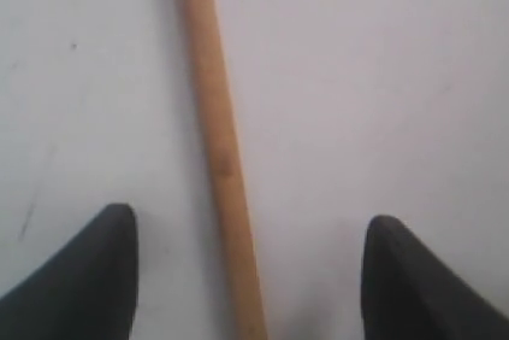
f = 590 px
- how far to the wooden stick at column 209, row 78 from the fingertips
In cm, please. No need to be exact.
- Roughly 4 cm
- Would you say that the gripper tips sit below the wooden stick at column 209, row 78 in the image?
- Yes
